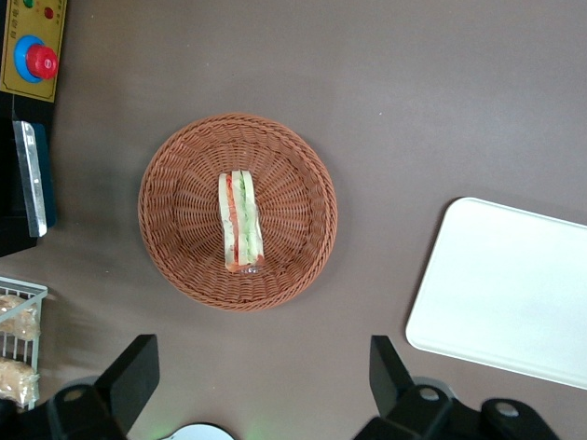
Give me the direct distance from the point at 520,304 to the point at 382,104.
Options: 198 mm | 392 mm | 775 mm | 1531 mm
392 mm
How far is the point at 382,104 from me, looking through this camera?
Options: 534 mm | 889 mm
534 mm
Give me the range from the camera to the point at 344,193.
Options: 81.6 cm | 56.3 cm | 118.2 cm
56.3 cm
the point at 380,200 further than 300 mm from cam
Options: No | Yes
Yes
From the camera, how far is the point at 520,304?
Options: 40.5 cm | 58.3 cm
58.3 cm
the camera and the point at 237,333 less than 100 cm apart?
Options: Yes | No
Yes
